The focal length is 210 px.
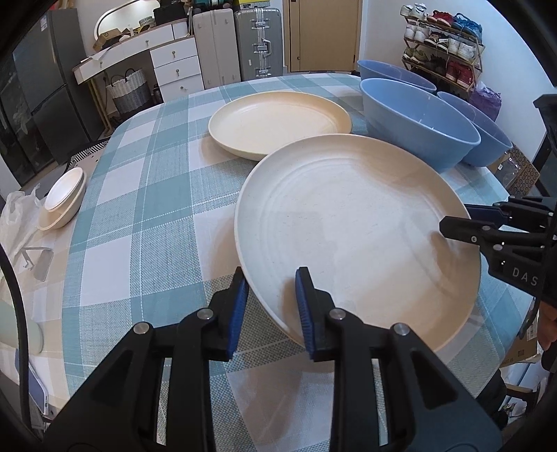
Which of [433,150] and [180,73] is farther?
[180,73]

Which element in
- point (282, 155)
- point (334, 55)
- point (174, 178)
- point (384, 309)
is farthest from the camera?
point (334, 55)

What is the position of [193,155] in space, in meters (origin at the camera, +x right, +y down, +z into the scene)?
(-0.129, -0.100, 0.318)

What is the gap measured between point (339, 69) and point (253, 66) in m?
1.525

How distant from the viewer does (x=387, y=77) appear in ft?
0.983

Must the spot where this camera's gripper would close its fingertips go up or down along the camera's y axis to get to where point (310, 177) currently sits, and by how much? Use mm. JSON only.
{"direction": "up", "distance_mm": 78}

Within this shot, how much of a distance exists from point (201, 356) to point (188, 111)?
517mm

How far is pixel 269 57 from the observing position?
1.591 metres

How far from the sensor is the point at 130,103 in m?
1.482

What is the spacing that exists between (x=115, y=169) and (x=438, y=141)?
0.505 m

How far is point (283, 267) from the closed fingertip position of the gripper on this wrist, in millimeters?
34

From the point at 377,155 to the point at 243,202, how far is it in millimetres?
175

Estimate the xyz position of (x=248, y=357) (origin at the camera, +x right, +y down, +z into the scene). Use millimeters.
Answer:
(-21, 114, 147)

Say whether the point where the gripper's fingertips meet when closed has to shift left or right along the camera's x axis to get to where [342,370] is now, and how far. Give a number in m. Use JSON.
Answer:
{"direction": "right", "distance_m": 0.021}

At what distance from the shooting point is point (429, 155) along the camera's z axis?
19.9 centimetres

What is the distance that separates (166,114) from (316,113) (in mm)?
358

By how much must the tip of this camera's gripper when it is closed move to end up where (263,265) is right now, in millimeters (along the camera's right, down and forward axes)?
(-7, 0, 23)

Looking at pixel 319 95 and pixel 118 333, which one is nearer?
pixel 118 333

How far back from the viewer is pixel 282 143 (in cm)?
31.5

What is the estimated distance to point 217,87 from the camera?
1.728 ft

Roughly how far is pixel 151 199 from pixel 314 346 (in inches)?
11.02

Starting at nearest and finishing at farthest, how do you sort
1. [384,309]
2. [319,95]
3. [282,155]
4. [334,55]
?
[384,309] → [282,155] → [319,95] → [334,55]

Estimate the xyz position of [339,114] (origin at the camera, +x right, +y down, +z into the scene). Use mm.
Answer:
(116, -183, 334)

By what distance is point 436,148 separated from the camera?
0.184m

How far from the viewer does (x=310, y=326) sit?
0.243 ft

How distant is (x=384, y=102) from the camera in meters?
0.289

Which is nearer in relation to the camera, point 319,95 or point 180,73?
point 319,95
